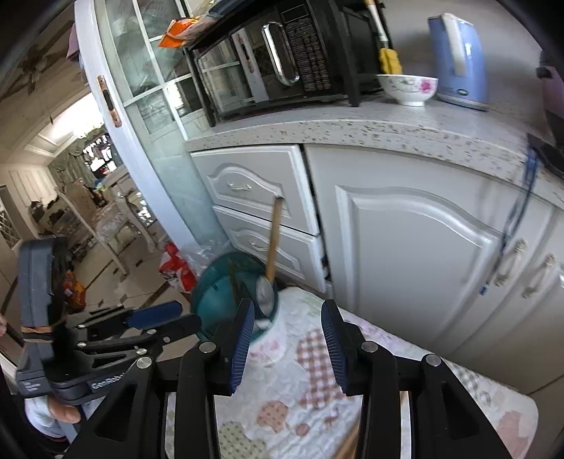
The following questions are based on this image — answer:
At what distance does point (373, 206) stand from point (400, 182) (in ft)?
0.258

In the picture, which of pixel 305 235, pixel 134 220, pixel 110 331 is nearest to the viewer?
pixel 110 331

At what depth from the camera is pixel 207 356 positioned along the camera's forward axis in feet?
0.235

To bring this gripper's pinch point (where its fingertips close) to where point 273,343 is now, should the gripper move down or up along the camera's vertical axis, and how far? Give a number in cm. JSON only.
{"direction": "down", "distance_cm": 8.0}

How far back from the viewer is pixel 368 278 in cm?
50.6

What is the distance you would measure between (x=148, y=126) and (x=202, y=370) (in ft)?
2.568

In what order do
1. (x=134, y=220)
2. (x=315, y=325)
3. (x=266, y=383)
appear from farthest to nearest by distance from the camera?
1. (x=134, y=220)
2. (x=315, y=325)
3. (x=266, y=383)

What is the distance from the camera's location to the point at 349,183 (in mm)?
358

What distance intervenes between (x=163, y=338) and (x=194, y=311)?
0.124 meters

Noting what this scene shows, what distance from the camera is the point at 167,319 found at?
0.182 meters

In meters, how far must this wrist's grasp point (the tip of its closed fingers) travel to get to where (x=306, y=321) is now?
0.232

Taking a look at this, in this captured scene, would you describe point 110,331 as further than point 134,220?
No

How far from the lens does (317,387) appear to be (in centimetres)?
26.1

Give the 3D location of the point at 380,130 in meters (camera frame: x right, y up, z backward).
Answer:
(0.126, 0.158, -0.234)

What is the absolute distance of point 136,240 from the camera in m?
1.994

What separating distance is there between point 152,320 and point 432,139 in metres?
0.364

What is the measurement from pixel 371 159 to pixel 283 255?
1.314ft

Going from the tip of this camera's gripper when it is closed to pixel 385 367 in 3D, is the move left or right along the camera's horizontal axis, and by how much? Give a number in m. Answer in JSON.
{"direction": "right", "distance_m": 0.035}

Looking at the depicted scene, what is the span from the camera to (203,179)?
0.696 meters

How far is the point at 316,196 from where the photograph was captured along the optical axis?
441mm

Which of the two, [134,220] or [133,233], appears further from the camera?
[133,233]

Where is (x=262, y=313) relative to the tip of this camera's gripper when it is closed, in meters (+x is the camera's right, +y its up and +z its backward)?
(-0.025, -0.030, -0.097)

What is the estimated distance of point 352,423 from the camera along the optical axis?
0.684ft

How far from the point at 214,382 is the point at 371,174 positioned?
343mm

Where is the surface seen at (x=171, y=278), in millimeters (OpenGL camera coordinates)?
(-611, -147, -1053)

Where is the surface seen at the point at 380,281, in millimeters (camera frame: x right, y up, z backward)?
(229, -74, -481)
